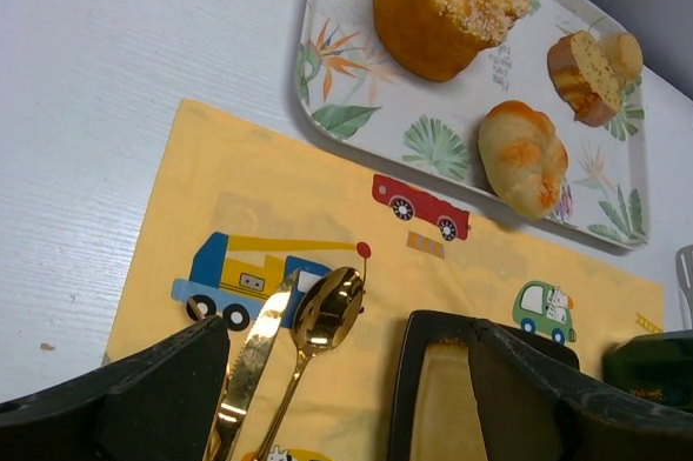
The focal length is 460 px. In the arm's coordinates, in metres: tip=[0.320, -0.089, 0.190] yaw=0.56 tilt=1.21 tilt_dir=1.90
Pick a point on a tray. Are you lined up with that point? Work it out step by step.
Tray: at (401, 118)
Spot straight below the gripper: (218, 362)
Gap right in the image ≈ 0.133 m
Gap up in the image ≈ 0.210 m
Image right, in the arm's axes = (cos(yaw), sin(yaw)) = (cos(0.56), sin(0.56)) = (0.847, 0.531)
Image up, in the arm's axes = (-sin(yaw), cos(yaw)) = (-0.531, 0.847)
Move = gap right · image right + gap up · image up = 0.133 · (0.847, 0.531) + 0.210 · (-0.531, 0.847) = (0.001, 0.248) m
New position = tip + move = (0.320, -0.089) + (0.001, 0.248) = (0.321, 0.159) m
Distance to move = √(0.001² + 0.248²) = 0.248 m
Lined up (within 0.02 m)? 0.248 ≥ 0.02, so no
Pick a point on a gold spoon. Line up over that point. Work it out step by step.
Gold spoon: at (328, 309)
Spot straight below the gripper: (218, 362)
Gap right in the image ≈ 0.060 m
Gap up in the image ≈ 0.034 m
Image right, in the arm's axes = (cos(yaw), sin(yaw)) = (cos(0.56), sin(0.56)) = (0.847, 0.531)
Image up, in the arm's axes = (-sin(yaw), cos(yaw)) = (-0.531, 0.847)
Move = gap right · image right + gap up · image up = 0.060 · (0.847, 0.531) + 0.034 · (-0.531, 0.847) = (0.033, 0.061) m
New position = tip + move = (0.320, -0.089) + (0.033, 0.061) = (0.353, -0.028) m
Distance to move = √(0.033² + 0.061²) = 0.069 m
Lined up to begin with (within 0.02 m)? 0.069 ≥ 0.02, so no
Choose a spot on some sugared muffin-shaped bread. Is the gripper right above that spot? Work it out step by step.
Sugared muffin-shaped bread: at (433, 31)
Spot straight below the gripper: (218, 362)
Gap right in the image ≈ 0.127 m
Gap up in the image ≈ 0.255 m
Image right, in the arm's axes = (cos(yaw), sin(yaw)) = (cos(0.56), sin(0.56)) = (0.847, 0.531)
Image up, in the arm's axes = (-sin(yaw), cos(yaw)) = (-0.531, 0.847)
Move = gap right · image right + gap up · image up = 0.127 · (0.847, 0.531) + 0.255 · (-0.531, 0.847) = (-0.028, 0.283) m
New position = tip + move = (0.320, -0.089) + (-0.028, 0.283) = (0.292, 0.194) m
Distance to move = √((-0.028)² + 0.283²) = 0.284 m
Lined up (within 0.02 m)? 0.284 ≥ 0.02, so no
